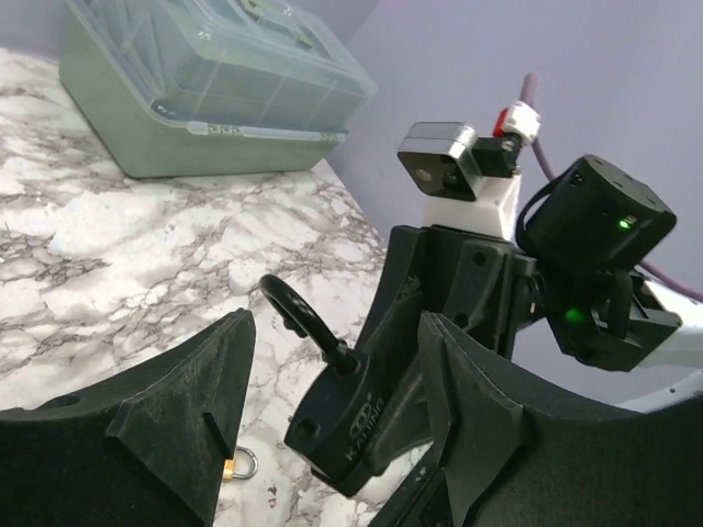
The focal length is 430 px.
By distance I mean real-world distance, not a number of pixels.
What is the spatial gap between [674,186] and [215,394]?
0.767 metres

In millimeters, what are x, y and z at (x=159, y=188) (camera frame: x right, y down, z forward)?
(-257, -106, 563)

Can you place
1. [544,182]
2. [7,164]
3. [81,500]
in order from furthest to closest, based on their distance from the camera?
[544,182], [7,164], [81,500]

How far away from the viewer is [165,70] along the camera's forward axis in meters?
0.447

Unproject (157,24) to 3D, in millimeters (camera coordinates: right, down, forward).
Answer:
(-204, -252, 440)

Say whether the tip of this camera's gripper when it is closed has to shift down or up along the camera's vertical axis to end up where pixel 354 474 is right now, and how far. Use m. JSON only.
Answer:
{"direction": "down", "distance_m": 0.076}

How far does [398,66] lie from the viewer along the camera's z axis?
2.817 feet

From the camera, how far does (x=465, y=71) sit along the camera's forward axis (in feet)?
2.591

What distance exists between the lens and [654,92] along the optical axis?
64.4 centimetres

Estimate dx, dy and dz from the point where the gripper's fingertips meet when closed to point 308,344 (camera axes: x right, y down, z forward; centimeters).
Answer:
(-5.6, 8.2, 42.5)

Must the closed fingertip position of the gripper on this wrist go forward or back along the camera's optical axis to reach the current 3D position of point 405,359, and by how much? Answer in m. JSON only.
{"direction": "forward", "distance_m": 0.104}

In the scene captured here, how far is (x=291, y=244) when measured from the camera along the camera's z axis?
682 mm

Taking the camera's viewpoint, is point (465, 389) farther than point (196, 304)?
No

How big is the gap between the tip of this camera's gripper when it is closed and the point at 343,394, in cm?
5.8

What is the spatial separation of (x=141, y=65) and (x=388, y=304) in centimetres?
40.6

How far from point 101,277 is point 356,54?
0.708 meters

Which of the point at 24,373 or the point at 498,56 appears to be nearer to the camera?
the point at 24,373

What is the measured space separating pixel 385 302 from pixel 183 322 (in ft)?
0.995

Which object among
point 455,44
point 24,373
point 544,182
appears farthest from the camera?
point 455,44

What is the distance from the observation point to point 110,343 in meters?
0.401

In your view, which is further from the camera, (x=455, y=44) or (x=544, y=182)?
(x=455, y=44)

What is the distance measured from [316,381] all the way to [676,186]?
2.290 ft

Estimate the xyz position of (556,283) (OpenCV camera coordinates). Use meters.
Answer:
(0.140, 0.010, 0.298)

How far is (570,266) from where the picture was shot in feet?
0.916

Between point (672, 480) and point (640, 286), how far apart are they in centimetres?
35.1

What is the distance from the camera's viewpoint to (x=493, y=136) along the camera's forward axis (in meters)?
0.230

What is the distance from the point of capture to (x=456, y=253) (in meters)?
0.244
